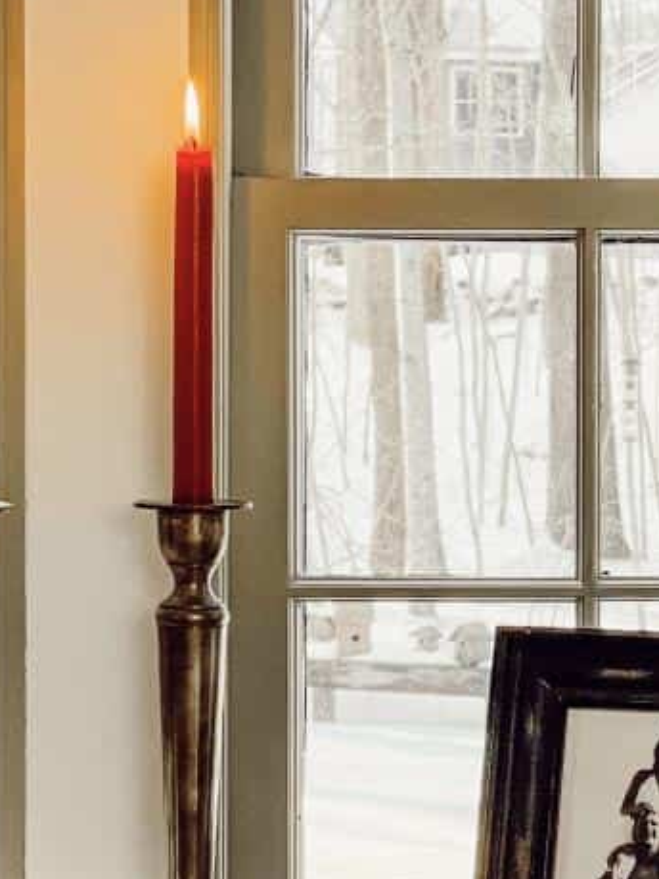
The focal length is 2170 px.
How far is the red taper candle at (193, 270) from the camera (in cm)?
157.7
